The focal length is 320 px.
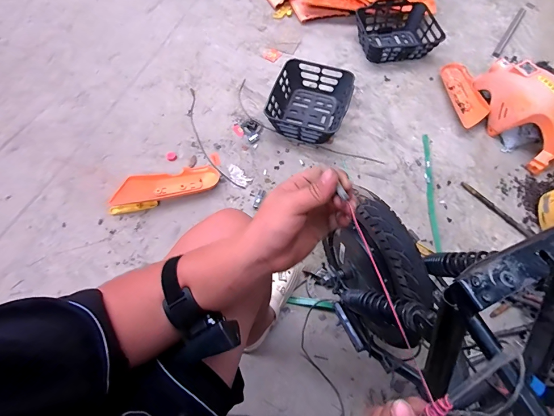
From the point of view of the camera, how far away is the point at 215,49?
1.50 meters

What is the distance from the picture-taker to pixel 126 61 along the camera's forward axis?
57.40 inches

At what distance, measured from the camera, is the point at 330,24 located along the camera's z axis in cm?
158.5

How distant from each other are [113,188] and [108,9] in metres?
1.10

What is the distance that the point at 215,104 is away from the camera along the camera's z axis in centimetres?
134.3

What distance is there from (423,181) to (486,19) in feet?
3.83

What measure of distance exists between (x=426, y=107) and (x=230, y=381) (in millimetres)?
1285

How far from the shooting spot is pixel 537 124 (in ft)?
3.76

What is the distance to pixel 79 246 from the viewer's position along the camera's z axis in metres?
1.03

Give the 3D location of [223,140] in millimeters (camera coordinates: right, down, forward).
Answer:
(-205, -259, 1246)

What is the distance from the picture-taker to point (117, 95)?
4.453 ft

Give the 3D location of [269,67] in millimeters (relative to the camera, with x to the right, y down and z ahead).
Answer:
(-34, -624, 1442)

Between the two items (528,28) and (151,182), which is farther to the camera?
(528,28)

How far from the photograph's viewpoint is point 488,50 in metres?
1.60

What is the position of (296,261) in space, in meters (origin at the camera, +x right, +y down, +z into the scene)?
(0.021, 0.059, 0.356)

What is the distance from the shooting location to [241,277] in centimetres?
35.1

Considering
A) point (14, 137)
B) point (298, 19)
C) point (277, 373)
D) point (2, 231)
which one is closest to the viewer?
point (277, 373)

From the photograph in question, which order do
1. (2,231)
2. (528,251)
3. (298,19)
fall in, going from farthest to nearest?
(298,19) → (2,231) → (528,251)

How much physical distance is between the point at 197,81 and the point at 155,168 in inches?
18.96

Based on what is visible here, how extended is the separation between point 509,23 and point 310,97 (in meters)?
1.20

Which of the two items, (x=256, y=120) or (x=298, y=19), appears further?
(x=298, y=19)

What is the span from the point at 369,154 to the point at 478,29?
1078mm
